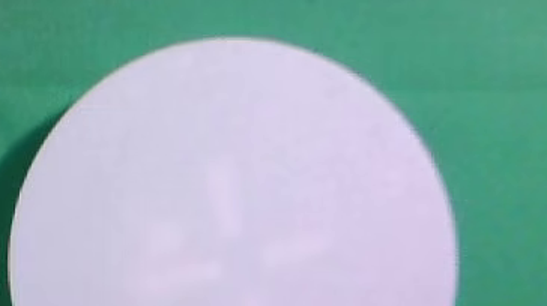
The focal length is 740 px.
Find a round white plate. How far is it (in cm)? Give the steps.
Pixel: (233, 203)
Endpoints: (13, 220), (455, 237)
Apparent span = sqrt((455 - 13)^2 + (237 - 220)^2) = 442 px
Actual span ≈ 11.9 cm
Distance = focal length * actual span / apparent span = 740 * 11.9 / 442 = 19.9 cm
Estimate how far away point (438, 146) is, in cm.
20.6
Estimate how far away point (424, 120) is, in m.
0.207
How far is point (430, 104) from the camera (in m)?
0.207
